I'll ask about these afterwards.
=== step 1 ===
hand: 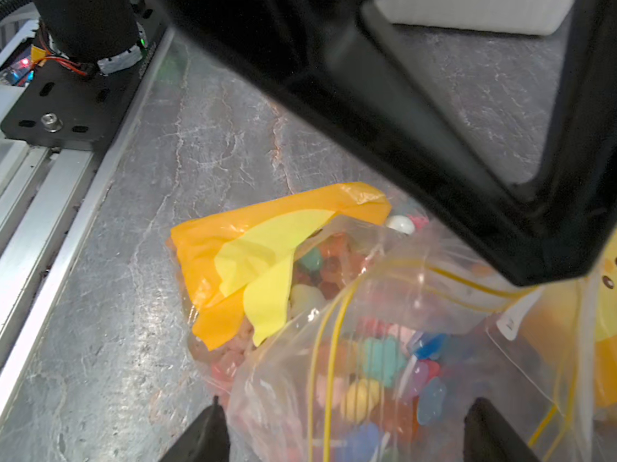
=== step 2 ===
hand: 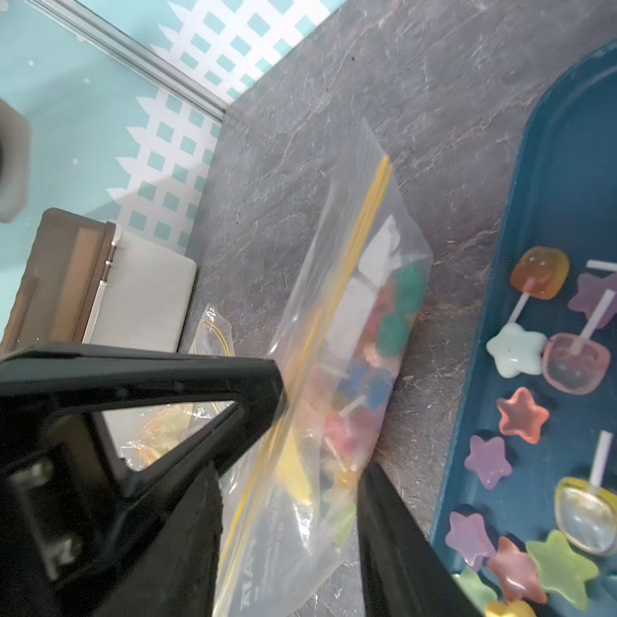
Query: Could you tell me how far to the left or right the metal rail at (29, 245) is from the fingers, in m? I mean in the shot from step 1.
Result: 0.189 m to the left
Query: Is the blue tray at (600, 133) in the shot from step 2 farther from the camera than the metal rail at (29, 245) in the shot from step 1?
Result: no
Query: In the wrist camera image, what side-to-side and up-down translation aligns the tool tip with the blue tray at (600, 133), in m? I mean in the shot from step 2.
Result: 0.151 m to the right, 0.080 m up
